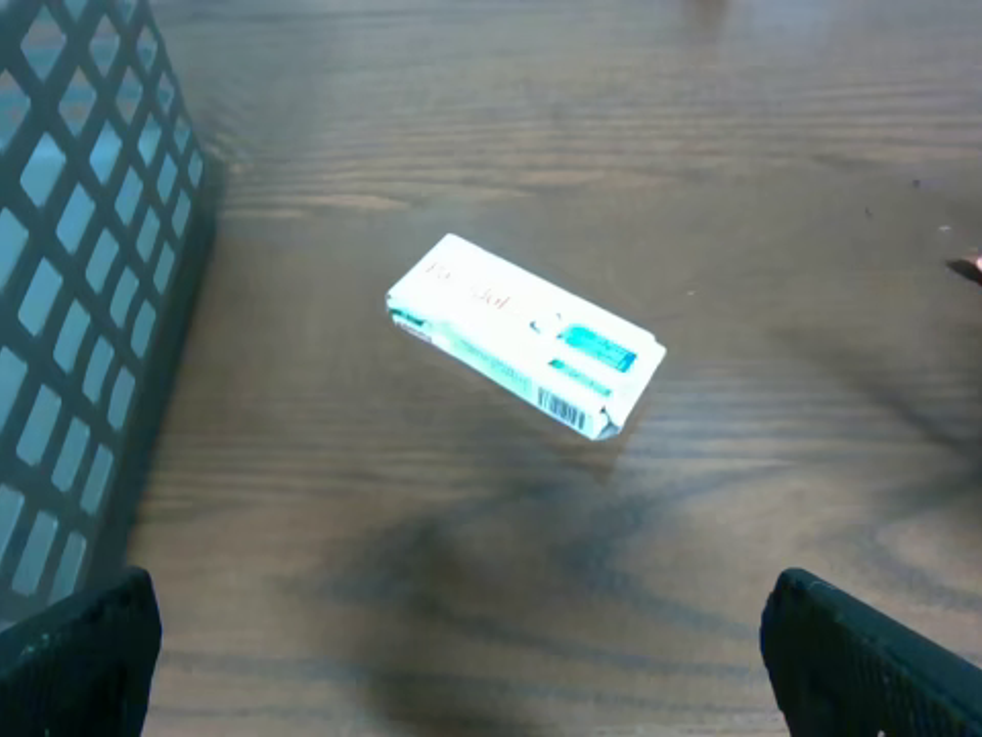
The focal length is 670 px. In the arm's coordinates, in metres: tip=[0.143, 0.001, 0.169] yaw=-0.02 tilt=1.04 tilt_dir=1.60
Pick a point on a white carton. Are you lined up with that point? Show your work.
White carton: at (565, 355)
Going straight down, the gripper lands at: (498, 728)
Offset right in the image ~ 0.035 m
Offset up in the image ~ 0.148 m
Image right, in the arm's axes = (cos(yaw), sin(yaw)) = (cos(-0.02), sin(-0.02)) = (1.000, -0.020)
Image up, in the arm's axes = (-sin(yaw), cos(yaw)) = (0.020, 1.000)
Move = offset right * image right + offset up * image up = 0.035 * (1.000, -0.020) + 0.148 * (0.020, 1.000) = (0.038, 0.147) m
Goal = tip + move = (0.143, 0.001) + (0.038, 0.147) = (0.181, 0.148) m
Distance to move = sqrt(0.038**2 + 0.147**2) = 0.152 m
Lined up (within 0.02 m)? 0.152 >= 0.02, so no
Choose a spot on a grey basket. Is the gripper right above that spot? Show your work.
Grey basket: at (7, 195)
Going straight down, the gripper lands at: (498, 728)
Offset right in the image ~ -0.144 m
Offset up in the image ~ 0.132 m
Image right, in the arm's axes = (cos(yaw), sin(yaw)) = (cos(-0.02), sin(-0.02)) = (1.000, -0.020)
Image up, in the arm's axes = (-sin(yaw), cos(yaw)) = (0.020, 1.000)
Move = offset right * image right + offset up * image up = -0.144 * (1.000, -0.020) + 0.132 * (0.020, 1.000) = (-0.141, 0.135) m
Goal = tip + move = (0.143, 0.001) + (-0.141, 0.135) = (0.002, 0.136) m
Distance to move = sqrt((-0.141)**2 + 0.135**2) = 0.195 m
Lined up (within 0.02 m)? 0.195 >= 0.02, so no
